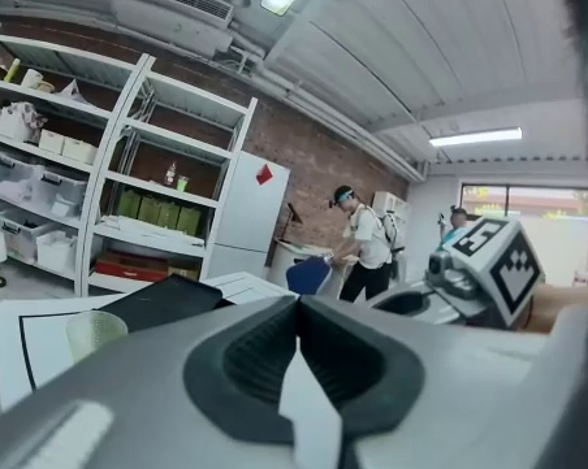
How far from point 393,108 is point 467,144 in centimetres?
155.3

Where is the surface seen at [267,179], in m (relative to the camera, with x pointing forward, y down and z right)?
(1.765, -0.507, -0.250)

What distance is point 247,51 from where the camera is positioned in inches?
59.82

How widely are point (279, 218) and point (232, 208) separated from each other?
98.8 cm

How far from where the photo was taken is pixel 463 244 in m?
0.170

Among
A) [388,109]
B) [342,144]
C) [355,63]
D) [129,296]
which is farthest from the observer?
[342,144]

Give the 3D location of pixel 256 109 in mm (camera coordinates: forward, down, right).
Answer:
(2123, -1560, -474)

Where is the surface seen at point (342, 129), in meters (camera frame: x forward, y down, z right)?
(2.525, -1.509, 0.720)

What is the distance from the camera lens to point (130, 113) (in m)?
1.409

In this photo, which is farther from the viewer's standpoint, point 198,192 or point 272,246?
point 272,246

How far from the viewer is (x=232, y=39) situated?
51.35 inches

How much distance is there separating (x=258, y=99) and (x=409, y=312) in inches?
105.63

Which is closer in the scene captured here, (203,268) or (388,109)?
(203,268)

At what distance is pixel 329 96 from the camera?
2.433 metres

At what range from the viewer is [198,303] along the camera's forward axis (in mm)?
396

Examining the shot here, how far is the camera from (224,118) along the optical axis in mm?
1716

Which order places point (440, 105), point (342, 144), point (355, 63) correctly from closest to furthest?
point (355, 63) → point (440, 105) → point (342, 144)

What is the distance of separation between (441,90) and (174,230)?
3.282 metres

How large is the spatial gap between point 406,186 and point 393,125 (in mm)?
1976

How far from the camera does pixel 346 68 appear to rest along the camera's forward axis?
5.791 ft

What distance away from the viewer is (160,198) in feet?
5.206

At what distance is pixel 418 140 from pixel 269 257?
317.9 cm

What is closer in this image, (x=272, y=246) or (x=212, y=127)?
(x=212, y=127)
